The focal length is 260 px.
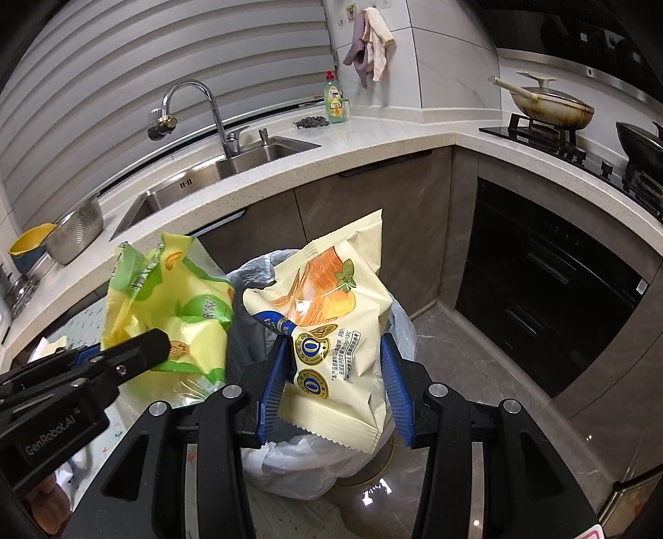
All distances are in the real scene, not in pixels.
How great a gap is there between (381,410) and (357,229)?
3.85 inches

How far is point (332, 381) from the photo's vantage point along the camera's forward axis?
101mm

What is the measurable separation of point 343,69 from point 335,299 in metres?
1.163

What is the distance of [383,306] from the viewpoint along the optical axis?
12.8 cm

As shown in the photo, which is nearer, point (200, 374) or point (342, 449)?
point (200, 374)

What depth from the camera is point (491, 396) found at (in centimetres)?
77.2

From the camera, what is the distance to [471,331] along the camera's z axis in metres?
0.962

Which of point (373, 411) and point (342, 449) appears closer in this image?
point (373, 411)

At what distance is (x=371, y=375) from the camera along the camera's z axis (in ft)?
0.352

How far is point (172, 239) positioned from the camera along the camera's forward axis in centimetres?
16.9

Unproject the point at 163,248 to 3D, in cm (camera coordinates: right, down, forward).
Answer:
(-12.5, -2.2, 15.9)

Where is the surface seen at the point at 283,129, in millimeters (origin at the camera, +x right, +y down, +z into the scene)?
(-200, -601, 899)

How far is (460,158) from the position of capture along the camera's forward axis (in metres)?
0.639

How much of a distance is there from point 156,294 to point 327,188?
463 mm

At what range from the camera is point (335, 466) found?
0.658ft

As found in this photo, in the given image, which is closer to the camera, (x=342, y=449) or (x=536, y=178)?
(x=342, y=449)

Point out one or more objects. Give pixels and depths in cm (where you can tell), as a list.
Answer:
- stove (551, 133)
- clear bag (315, 456)
- green soap bottle (335, 100): 79.5 cm
- glass lid (558, 93)
- cream snack bag (332, 328): 11.6 cm
- pale speckled counter (373, 137): 58.2 cm

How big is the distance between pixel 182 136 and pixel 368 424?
1.092 metres
